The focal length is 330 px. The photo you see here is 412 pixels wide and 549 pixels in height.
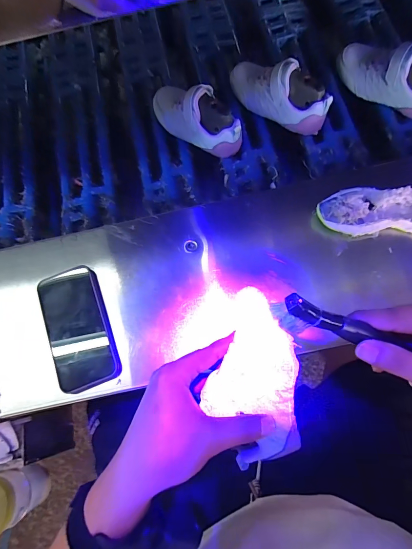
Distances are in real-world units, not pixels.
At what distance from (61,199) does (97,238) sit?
5.56 inches

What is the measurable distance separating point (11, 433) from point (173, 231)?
1.221ft

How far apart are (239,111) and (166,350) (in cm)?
43.8

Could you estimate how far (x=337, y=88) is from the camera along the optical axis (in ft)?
1.985

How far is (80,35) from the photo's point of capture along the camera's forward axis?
28.70 inches

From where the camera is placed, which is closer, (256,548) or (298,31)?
(256,548)

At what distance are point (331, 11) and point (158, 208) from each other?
54.0 cm

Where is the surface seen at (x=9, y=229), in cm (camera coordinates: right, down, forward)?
(-33.8, -7.7, 56.5)

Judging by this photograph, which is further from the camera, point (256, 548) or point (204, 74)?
point (204, 74)

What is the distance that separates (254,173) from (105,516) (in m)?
0.491

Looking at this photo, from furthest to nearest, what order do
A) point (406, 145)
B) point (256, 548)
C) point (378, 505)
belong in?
point (406, 145)
point (378, 505)
point (256, 548)

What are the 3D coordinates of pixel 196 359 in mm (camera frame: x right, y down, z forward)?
(-8, 75, 294)

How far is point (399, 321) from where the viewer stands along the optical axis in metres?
0.260

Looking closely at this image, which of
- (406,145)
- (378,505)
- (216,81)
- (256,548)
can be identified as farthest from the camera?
(216,81)

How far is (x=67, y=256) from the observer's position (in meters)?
0.491

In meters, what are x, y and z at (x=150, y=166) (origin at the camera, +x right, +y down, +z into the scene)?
(-0.099, -0.193, 0.585)

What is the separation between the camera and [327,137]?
22.24 inches

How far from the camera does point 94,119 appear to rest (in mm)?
624

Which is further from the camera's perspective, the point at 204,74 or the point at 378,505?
the point at 204,74

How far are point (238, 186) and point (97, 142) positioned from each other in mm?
282

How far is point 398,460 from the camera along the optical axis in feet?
1.588

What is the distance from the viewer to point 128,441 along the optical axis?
26.4cm

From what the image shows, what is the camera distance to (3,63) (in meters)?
0.692
